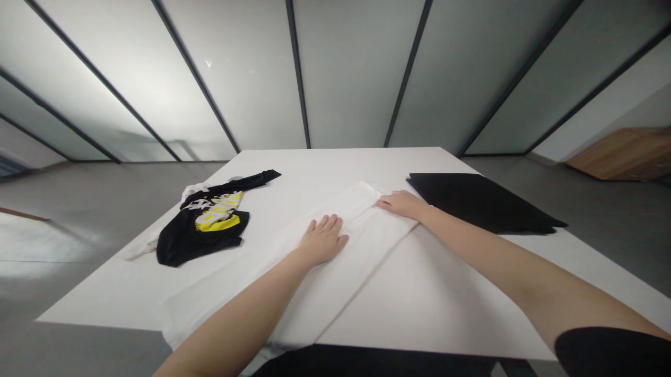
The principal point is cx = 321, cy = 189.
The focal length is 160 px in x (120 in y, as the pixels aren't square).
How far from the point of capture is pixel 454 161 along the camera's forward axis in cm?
79.5

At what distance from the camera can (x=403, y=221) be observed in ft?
1.58

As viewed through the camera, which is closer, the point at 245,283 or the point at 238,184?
the point at 245,283

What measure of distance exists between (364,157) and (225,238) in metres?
0.75

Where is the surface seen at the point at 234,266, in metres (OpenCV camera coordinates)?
(-0.216, 0.255, 0.405)

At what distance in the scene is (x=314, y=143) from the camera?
2216mm

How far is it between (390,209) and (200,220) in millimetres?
585

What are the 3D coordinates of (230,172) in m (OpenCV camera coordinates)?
(-0.456, -0.117, 0.822)

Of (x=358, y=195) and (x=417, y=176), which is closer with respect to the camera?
(x=358, y=195)

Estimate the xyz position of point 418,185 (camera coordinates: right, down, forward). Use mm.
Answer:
(385, -21, 646)

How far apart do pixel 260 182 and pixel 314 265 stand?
0.49 m

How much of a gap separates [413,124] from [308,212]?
212.1 cm

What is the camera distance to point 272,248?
43.8 centimetres

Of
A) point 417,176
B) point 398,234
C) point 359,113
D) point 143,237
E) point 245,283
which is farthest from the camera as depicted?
point 359,113

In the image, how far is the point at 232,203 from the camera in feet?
1.94

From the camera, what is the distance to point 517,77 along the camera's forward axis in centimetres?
145.5

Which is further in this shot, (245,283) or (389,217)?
(389,217)

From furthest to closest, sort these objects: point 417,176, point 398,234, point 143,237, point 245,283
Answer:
point 417,176 > point 143,237 > point 398,234 > point 245,283

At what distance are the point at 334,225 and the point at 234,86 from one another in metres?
2.34

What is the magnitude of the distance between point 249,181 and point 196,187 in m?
0.19

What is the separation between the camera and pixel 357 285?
1.103 feet

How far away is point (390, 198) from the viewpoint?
52.6cm

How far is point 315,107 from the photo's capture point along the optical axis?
1855 mm
